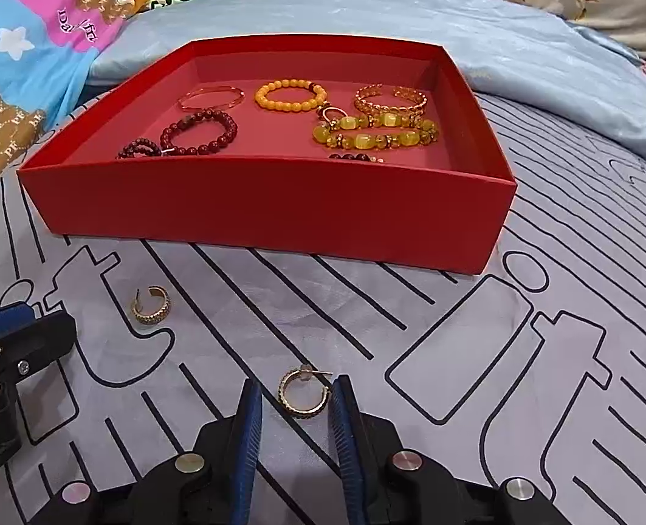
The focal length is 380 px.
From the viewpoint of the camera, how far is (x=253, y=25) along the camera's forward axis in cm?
39.3

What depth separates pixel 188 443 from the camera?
111 millimetres

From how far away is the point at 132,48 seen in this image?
365mm

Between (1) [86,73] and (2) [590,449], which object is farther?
(1) [86,73]

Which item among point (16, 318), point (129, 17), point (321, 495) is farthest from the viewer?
point (129, 17)

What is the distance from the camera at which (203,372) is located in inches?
5.10

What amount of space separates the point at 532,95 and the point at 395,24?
8.21 inches

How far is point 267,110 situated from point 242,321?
0.20 m

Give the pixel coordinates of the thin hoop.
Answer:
(304, 392)

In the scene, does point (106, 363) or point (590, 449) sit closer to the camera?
point (590, 449)

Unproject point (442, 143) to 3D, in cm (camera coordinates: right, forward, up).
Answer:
(8.3, 24.3, 8.3)

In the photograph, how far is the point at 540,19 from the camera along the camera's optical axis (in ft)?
2.24

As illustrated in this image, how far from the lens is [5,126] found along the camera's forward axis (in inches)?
11.62

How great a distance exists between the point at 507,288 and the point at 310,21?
408mm

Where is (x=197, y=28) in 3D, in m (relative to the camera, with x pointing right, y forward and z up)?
(-0.153, 0.399, 0.308)

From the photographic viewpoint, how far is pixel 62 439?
0.11 meters

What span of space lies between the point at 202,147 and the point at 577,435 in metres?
0.26

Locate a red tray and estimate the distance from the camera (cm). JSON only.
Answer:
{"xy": [268, 211], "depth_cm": 15.2}

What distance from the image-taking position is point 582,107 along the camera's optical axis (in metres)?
0.29
